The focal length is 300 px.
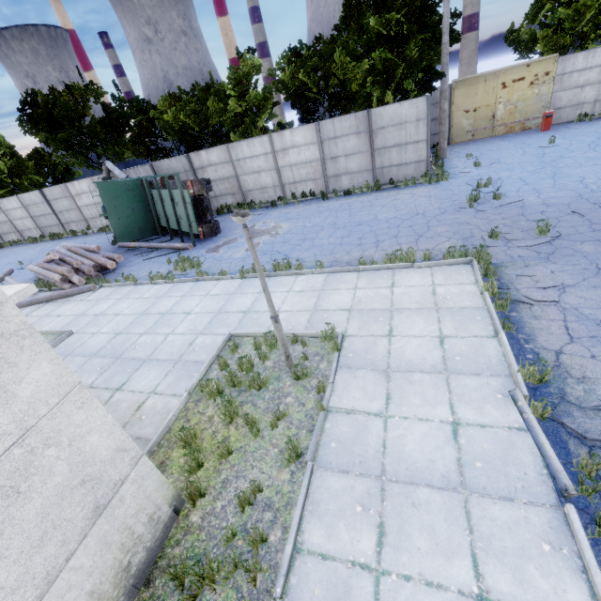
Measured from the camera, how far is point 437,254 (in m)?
9.02

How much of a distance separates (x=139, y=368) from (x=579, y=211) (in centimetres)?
1336

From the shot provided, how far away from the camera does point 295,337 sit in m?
7.17

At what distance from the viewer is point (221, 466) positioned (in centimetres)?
483

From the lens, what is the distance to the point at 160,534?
13.2 ft

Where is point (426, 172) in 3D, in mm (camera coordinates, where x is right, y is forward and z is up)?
(6676, 15883, 6775)

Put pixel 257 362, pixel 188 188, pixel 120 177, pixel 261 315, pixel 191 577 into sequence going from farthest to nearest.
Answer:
pixel 120 177 > pixel 188 188 > pixel 261 315 > pixel 257 362 > pixel 191 577

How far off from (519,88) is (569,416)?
2386cm

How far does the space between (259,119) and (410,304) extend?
646 inches

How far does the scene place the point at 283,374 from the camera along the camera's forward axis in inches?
246

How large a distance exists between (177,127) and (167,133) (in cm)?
546

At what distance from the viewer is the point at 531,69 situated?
61.4 feet

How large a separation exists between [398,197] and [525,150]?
8453 millimetres

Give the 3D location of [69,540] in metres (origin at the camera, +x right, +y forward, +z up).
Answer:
(-2.28, 2.97, -2.37)

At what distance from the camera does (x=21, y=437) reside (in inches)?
103

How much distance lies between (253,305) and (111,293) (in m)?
7.07

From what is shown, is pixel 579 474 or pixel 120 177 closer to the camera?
pixel 579 474

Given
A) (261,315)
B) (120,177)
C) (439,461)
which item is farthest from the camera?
(120,177)

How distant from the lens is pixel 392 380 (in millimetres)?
5500

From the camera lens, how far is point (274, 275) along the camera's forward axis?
10.1 meters

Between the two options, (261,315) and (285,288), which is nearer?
(261,315)

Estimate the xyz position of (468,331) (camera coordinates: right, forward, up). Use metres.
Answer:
(3.40, 6.10, -0.64)

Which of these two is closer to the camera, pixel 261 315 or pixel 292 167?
pixel 261 315
